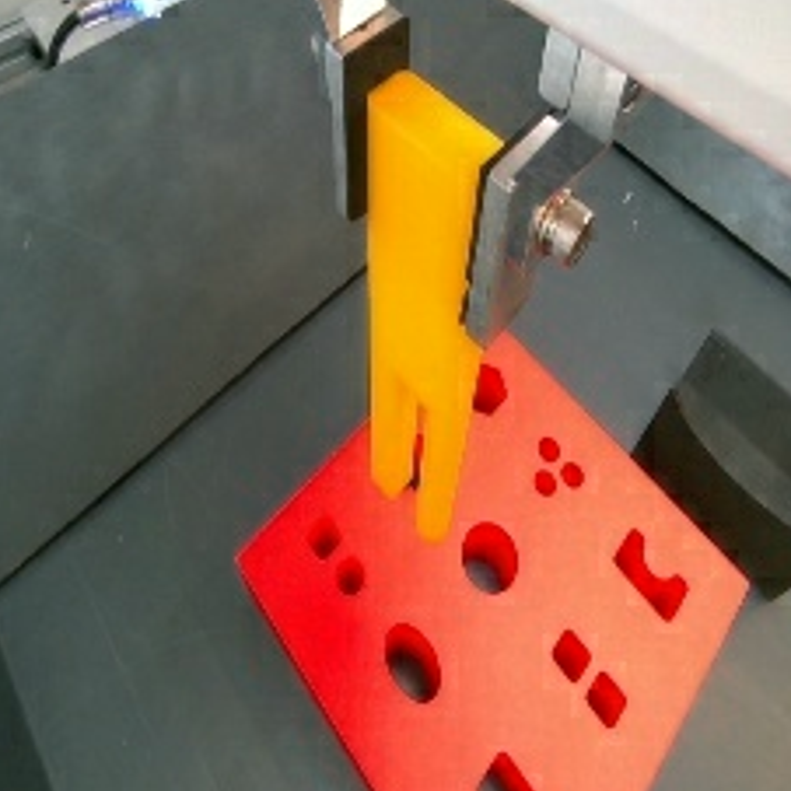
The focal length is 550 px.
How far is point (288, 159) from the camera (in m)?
0.46
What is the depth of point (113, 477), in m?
0.41
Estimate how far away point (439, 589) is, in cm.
33.8
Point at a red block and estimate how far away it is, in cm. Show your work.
Location: (568, 621)
Endpoints: (350, 755), (645, 476)
Span in pixels = √((645 - 350)² + (755 - 476)²) = 406 px
Real span ≈ 23.4 cm
Distance from the camera = focal length × real span / span in pixels = 550 × 23.4 / 406 = 31.7 cm
